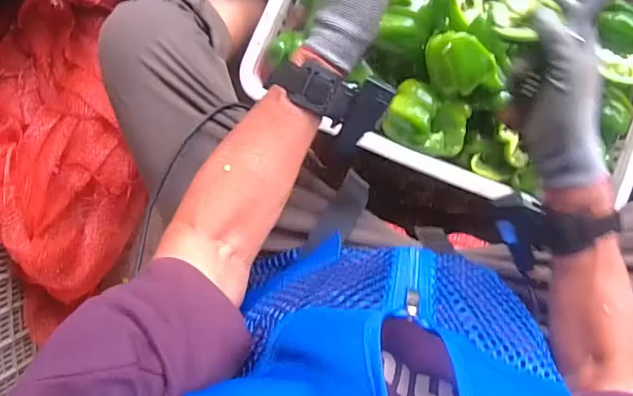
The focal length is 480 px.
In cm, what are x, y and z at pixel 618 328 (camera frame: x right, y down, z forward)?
(23.5, 11.5, 32.0)

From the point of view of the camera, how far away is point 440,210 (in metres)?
0.83

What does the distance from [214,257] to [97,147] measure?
2.037ft

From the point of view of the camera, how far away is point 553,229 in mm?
353

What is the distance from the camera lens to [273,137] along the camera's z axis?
0.38 metres

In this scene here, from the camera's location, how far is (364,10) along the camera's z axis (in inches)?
13.97

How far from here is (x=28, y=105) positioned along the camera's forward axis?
859mm

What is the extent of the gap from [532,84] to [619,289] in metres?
0.18

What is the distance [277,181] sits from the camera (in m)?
0.39

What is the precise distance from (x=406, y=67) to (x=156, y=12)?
0.32m

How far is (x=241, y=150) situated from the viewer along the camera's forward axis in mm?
375

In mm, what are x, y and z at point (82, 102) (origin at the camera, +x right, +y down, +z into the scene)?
(-468, -167, 850)

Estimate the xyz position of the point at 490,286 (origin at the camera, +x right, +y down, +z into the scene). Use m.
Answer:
(0.119, 0.065, 0.316)

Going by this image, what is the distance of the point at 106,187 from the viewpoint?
0.87 metres

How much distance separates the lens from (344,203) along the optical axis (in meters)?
0.47
